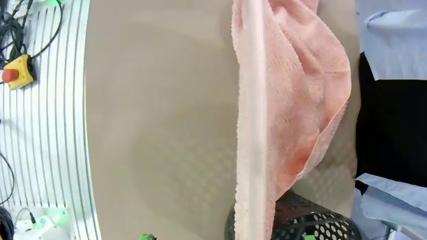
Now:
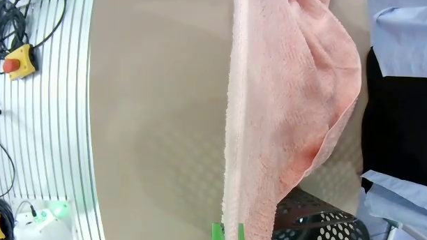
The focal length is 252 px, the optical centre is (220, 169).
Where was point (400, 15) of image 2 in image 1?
[389, 19]
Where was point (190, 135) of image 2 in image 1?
[184, 142]
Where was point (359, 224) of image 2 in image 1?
[351, 225]
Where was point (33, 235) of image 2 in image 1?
out of view
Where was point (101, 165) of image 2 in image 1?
[98, 172]
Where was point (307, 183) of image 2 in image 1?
[299, 187]
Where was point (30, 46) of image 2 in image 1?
[28, 56]
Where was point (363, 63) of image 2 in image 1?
[354, 68]
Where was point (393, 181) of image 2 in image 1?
[388, 183]
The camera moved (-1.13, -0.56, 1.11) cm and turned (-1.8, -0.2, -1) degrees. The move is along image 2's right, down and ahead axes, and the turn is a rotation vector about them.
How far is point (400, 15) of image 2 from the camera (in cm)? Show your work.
In image 1: (389, 19)
Lens distortion: too large to triangulate
Estimated depth ≈ 31.5 cm
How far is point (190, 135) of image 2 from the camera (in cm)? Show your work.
In image 1: (184, 142)
Lens distortion: small
Without the rotation = (184, 142) rotated by (1.8, 0.2, 1) degrees = (185, 133)
Disparity in x = 185 - 190 = -5 px, too small to triangulate
Estimated depth ≈ 47.4 cm
